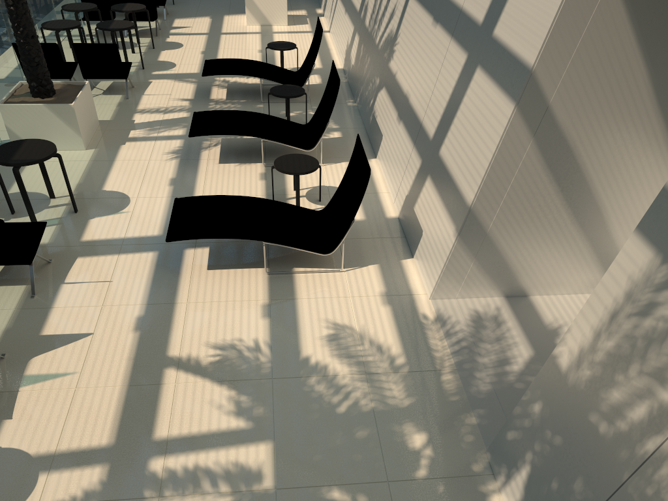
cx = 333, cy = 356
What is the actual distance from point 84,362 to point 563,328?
4.49 meters

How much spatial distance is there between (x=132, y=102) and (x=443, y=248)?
6.96 metres

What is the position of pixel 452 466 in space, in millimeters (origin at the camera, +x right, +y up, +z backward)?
(896, -830, -4303)

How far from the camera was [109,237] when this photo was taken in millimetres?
6546

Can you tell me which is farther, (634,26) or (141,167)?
(141,167)

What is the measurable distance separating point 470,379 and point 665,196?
2.35 meters

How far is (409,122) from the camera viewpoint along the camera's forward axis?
23.2ft

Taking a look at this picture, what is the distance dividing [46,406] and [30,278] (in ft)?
6.41

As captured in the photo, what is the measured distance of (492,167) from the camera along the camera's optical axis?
493 cm

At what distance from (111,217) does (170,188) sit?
38.1 inches

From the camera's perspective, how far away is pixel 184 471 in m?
4.19

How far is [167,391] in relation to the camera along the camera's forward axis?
4784mm

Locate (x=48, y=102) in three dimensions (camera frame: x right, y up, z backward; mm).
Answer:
(-3983, 3548, -7936)

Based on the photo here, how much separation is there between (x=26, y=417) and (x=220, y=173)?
4555 millimetres

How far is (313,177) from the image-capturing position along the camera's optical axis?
25.7ft

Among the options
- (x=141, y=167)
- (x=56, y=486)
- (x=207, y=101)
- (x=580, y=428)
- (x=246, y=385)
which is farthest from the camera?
(x=207, y=101)

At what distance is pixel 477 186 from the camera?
5.06m

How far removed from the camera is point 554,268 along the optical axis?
18.8 feet

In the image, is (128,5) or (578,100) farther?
(128,5)

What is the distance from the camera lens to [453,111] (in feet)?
19.0

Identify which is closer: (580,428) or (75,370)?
(580,428)

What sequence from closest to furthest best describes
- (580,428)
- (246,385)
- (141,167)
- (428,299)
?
(580,428) → (246,385) → (428,299) → (141,167)

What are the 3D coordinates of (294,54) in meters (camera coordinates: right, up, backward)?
(-0.84, 6.46, -12.16)
